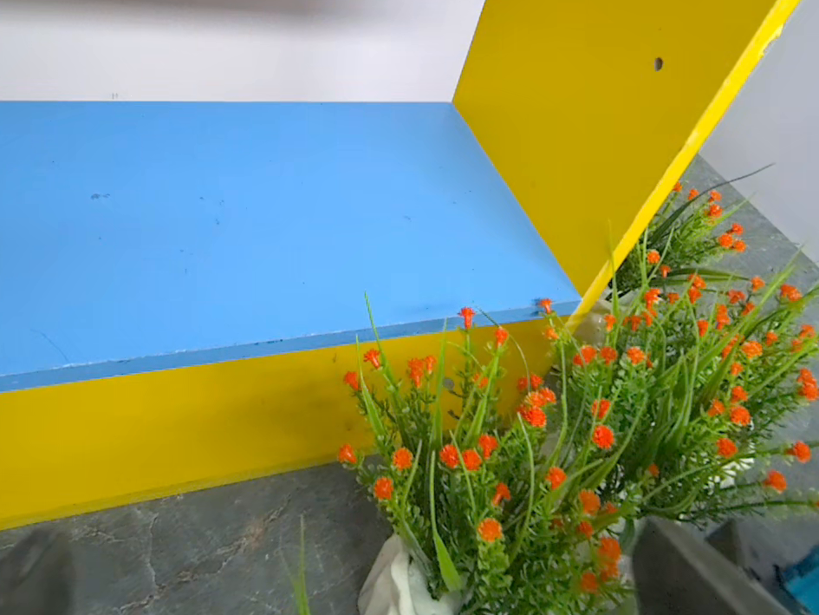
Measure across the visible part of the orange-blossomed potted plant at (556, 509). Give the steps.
Real size ≈ 27.7 cm
Opposite edges: (361, 611), (815, 377)
Size in the image = sqrt((815 - 361)^2 + (611 - 377)^2) = 511 px
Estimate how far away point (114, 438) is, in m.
0.377
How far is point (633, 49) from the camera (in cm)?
30.3
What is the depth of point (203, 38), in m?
0.577
